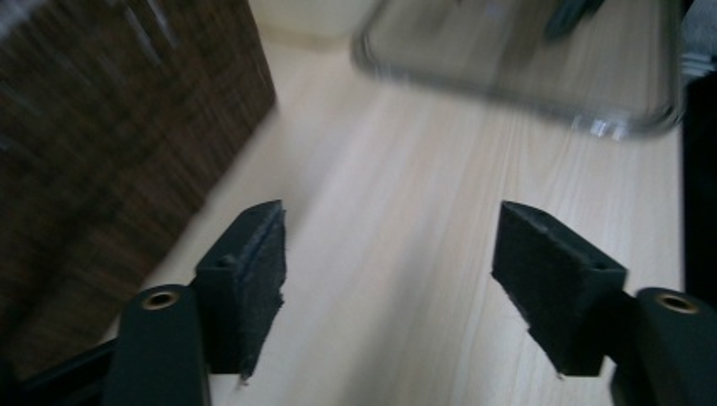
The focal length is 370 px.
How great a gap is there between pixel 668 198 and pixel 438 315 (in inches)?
5.42

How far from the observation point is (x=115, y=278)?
0.516ft

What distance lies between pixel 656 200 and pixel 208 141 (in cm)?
23.4

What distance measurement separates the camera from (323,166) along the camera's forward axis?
0.21m

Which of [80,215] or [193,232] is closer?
[80,215]

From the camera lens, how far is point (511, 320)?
0.532 ft

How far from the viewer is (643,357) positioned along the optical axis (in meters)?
0.06

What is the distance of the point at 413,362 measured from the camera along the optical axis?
155mm

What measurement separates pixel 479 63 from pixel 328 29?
0.11 metres

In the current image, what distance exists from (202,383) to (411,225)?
0.484ft

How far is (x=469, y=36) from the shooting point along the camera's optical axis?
0.26 meters

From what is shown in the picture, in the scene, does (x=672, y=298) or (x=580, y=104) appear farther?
(x=580, y=104)

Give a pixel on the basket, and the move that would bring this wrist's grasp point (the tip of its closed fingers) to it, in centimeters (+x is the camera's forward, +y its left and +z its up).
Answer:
(109, 159), offset (2.5, 10.5, 2.4)

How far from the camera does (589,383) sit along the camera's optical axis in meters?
0.15

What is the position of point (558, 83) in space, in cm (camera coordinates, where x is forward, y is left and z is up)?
(23.2, -12.7, 7.6)

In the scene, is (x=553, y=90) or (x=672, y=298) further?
(x=553, y=90)

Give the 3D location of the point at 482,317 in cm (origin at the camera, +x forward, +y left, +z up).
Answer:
(16.3, -5.5, -5.1)

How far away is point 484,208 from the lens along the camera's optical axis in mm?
191
